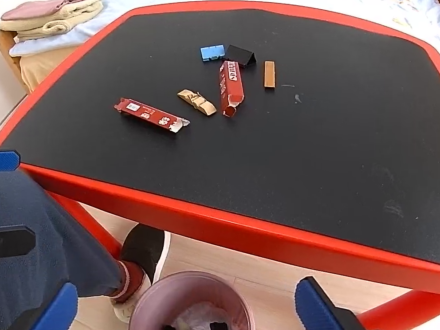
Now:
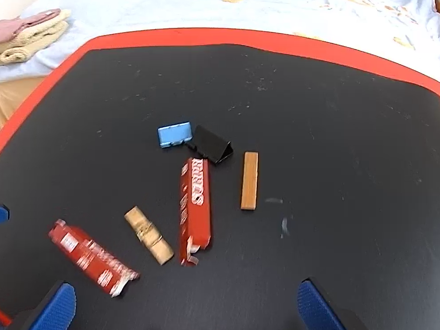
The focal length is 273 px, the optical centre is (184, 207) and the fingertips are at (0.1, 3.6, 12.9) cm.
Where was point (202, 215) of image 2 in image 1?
[237, 85]
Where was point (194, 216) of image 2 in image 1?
[231, 85]
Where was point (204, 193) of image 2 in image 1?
[237, 76]
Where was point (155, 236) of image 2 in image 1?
[202, 99]
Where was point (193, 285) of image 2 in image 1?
[231, 134]
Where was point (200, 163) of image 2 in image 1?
[233, 63]
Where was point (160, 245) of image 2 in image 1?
[206, 104]
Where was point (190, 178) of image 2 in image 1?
[226, 68]
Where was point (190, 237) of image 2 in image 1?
[229, 95]
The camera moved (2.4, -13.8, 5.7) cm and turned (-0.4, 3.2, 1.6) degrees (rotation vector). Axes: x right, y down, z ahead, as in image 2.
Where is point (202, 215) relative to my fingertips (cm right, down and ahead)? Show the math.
Same point in image 1: (237, 85)
Lens distortion: too large to triangulate
Depth ≈ 21.1 cm
Right of the camera = (x − centre x) × depth / focal length = (202 − 184) × 21.1 / 273 = 1.4 cm
Down from the camera = (y − centre y) × depth / focal length = (215 − 207) × 21.1 / 273 = 0.6 cm
From the fingertips = (right, down, depth) − fingertips = (1.4, 0.6, 21.1) − (0.1, 3.6, 12.9) = (1.3, -3.0, 8.2) cm
Between the fingers? no
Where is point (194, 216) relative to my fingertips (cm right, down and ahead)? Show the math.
Same point in image 1: (231, 85)
Lens distortion: too large to triangulate
Depth ≈ 21.1 cm
Right of the camera = (x − centre x) × depth / focal length = (194 − 184) × 21.1 / 273 = 0.8 cm
Down from the camera = (y − centre y) × depth / focal length = (216 − 207) × 21.1 / 273 = 0.7 cm
From the fingertips = (right, down, depth) − fingertips = (0.8, 0.7, 21.1) − (0.1, 3.6, 12.9) = (0.7, -2.9, 8.2) cm
Between the fingers? no
